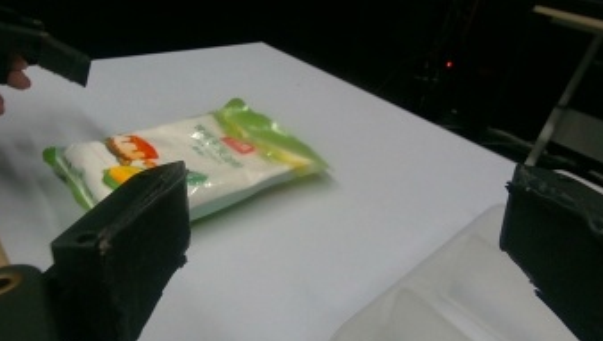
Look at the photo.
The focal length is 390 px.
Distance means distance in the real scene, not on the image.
Q: distance between the point at <591, 66> and the point at <232, 197>? Round it. Tell me briefly. -> Approximately 67 inches.
Estimate how far from the lens the point at <400, 75> is. Round it. Tell me briefly. -> Somewhere near 72 inches.
camera to the point at <461, 163> distance pls
Round it. Tell me briefly. -> Estimated at 19 inches.
